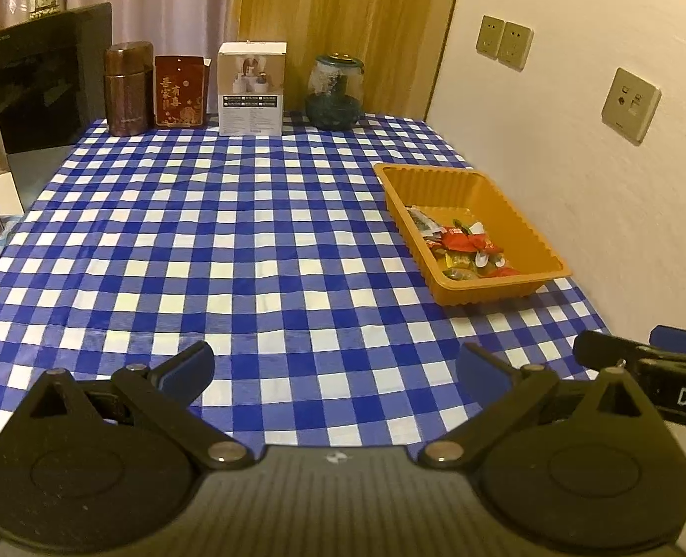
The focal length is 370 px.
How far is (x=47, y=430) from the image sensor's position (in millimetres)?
52

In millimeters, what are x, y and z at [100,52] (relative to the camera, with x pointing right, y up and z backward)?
(-689, 631, -734)

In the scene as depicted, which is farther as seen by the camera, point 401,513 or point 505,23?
point 505,23

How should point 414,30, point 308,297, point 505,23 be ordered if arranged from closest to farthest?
point 308,297 → point 505,23 → point 414,30

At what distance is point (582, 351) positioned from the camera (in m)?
0.16

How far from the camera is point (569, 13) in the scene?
415 millimetres

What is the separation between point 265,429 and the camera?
11.99 inches

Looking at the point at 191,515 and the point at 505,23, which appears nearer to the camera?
the point at 191,515

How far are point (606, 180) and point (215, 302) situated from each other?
0.57 metres

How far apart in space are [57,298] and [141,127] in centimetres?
48.3

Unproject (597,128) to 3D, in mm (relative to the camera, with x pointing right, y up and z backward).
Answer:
(396, 223, -438)

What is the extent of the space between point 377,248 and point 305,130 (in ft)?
1.34

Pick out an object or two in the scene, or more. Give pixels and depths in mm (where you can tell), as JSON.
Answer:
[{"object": "white box", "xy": [252, 88], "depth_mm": 648}, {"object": "blue-and-white checked tablecloth", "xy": [226, 249], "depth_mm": 468}, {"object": "wall", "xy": [618, 179], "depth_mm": 418}, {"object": "red tin", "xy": [179, 90], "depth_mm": 643}, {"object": "dark screen", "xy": [47, 75], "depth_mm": 623}, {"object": "glass jar", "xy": [335, 92]}]

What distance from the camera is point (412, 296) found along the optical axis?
1.492 feet

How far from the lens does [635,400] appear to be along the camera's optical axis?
0.223 ft

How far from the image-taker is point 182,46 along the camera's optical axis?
130.4cm

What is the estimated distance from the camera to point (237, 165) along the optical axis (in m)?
0.63
